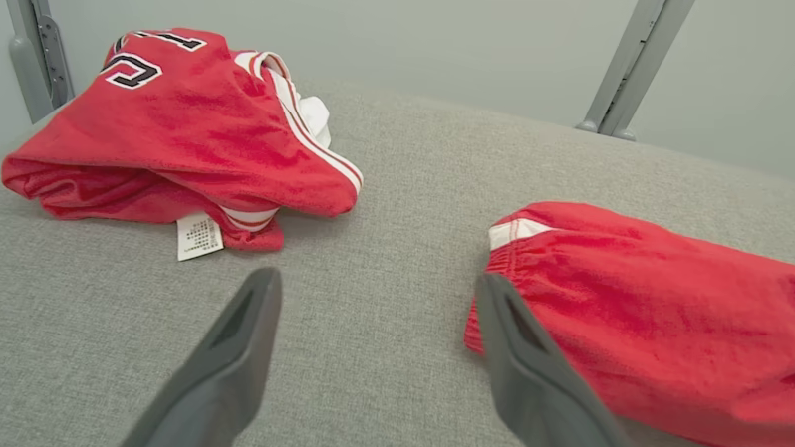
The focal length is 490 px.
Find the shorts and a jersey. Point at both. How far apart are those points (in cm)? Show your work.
Shorts: at (722, 337), depth ≈ 20.1 cm
Jersey: at (185, 132), depth ≈ 25.6 cm
Offset in the image plane ≈ 26.6 cm
Depth offset = 25.6 − 20.1 = 5.5 cm
Straight-line distance = √(offset in the image plane² + depth offset²) = √(26.6² + 5.5²) = 27.2 cm
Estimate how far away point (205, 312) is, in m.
0.249
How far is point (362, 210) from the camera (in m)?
0.322
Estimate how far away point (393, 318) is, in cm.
26.2
